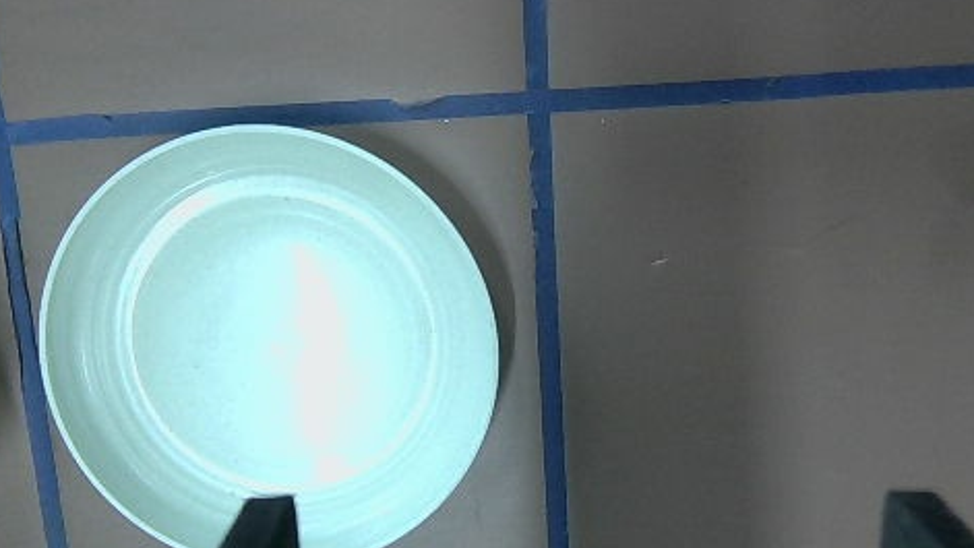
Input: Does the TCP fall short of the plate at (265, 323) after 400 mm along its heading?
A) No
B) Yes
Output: A
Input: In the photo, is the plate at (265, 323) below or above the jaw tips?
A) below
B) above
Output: B
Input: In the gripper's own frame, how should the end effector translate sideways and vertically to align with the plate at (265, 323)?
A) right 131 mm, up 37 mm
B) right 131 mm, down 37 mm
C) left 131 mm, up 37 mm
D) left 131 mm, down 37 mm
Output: D
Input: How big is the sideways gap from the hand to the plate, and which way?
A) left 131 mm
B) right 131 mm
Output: A
